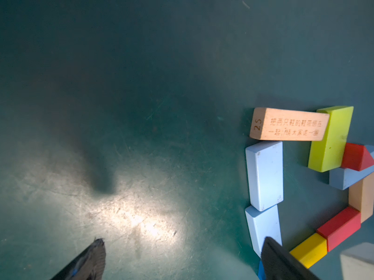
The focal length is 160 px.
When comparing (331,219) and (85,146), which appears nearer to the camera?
(85,146)

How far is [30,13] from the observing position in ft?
0.273

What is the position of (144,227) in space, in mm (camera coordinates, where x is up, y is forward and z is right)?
(-72, 134, -37)

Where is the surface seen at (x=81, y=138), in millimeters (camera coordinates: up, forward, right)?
(1, 104, -71)

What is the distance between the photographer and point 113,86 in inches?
4.02

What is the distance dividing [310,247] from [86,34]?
11.98 inches

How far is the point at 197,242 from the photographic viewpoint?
15.6cm

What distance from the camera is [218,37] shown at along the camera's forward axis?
0.376 ft

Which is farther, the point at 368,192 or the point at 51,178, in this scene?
the point at 368,192

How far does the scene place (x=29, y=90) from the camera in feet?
0.295

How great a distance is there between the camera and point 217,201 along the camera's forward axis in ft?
0.494

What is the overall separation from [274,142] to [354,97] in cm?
11.6

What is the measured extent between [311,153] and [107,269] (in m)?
0.225

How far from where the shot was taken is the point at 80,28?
91mm

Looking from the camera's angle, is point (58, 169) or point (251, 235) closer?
point (58, 169)

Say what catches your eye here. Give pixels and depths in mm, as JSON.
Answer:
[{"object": "heart", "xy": [362, 193], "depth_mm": 197}, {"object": "lime green bar", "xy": [330, 138], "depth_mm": 154}, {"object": "red triangle", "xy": [355, 157], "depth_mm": 157}, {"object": "tan bar", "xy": [290, 124], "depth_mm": 135}]

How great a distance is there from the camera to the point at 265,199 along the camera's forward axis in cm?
14.9

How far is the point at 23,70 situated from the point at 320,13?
21.7cm
